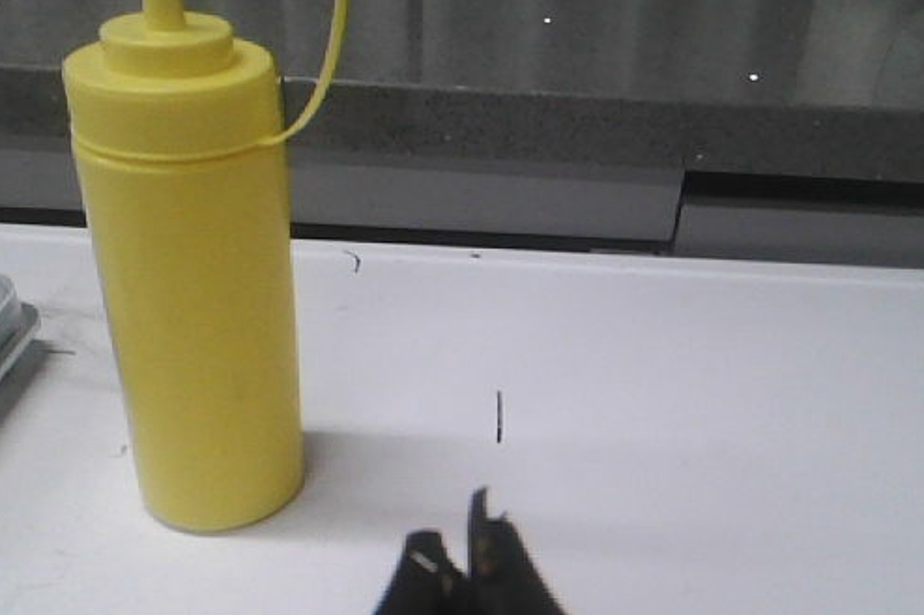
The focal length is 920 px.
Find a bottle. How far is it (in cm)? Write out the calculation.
Pixel: (176, 101)
Edges: (92, 236), (289, 212)
Size in the image = √((289 - 92)² + (236 - 212)²) = 198 px
Physical size ≈ 6.0 cm
Distance from the camera = focal length · physical size / size in the image = 920 · 6.0 / 198 = 27.9 cm
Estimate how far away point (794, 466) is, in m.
0.384
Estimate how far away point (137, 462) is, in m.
0.337
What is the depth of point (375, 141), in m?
0.509
